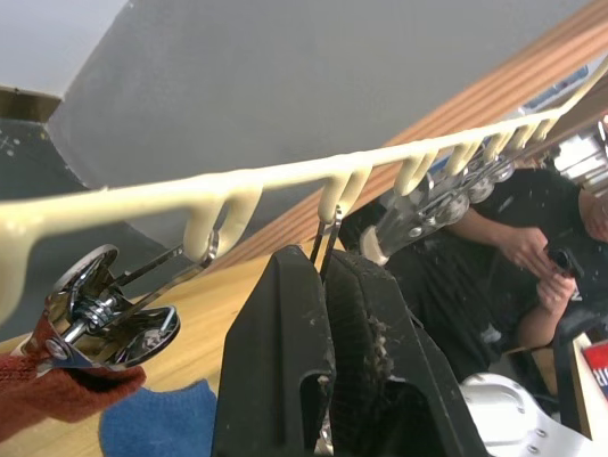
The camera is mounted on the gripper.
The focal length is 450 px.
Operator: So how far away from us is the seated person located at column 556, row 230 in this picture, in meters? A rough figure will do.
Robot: 1.11 m or so.
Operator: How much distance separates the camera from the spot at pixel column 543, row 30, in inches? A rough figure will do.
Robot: Looks like 16 in.
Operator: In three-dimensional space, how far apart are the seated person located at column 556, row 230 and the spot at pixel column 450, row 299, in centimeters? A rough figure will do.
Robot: approx 30 cm
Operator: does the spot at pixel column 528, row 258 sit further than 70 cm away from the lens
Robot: yep
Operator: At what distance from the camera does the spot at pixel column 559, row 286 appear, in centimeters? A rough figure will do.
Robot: I'd say 102 cm.
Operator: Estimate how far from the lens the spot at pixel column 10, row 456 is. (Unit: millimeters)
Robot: 250 mm, roughly.
